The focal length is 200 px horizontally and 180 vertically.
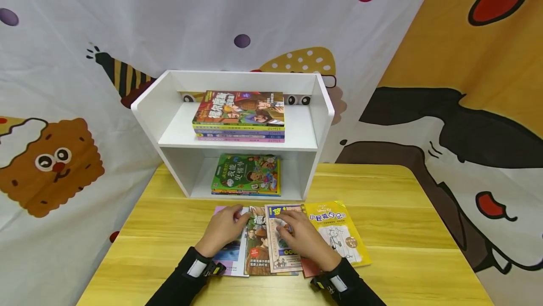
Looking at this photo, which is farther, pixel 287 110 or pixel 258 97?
pixel 287 110

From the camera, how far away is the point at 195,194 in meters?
0.679

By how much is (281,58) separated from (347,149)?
0.434 m

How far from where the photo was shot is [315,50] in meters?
0.475

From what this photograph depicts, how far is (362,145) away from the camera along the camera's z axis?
0.730m

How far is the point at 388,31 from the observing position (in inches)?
16.69

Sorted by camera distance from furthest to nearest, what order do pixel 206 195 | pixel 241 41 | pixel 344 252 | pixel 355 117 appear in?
pixel 206 195 → pixel 355 117 → pixel 344 252 → pixel 241 41

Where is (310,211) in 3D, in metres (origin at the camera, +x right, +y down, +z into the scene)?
(0.131, 0.202, 0.627)

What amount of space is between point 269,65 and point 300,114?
166 mm

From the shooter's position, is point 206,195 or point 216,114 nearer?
point 216,114

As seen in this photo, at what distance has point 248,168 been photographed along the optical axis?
0.716 meters

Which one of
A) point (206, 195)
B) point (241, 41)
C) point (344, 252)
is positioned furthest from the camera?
point (206, 195)

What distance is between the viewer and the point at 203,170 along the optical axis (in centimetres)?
75.8

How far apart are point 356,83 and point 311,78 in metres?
0.116

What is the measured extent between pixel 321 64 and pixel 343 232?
0.522 metres

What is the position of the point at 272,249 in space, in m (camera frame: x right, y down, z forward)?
(0.011, 0.295, 0.551)

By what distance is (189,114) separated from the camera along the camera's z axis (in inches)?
21.66

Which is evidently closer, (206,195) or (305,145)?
(305,145)

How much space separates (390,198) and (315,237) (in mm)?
384

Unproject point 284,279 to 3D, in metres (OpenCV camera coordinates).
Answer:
(0.042, 0.356, 0.508)

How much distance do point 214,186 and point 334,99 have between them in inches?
18.78

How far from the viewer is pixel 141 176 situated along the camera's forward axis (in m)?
0.703

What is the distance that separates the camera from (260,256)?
0.538m
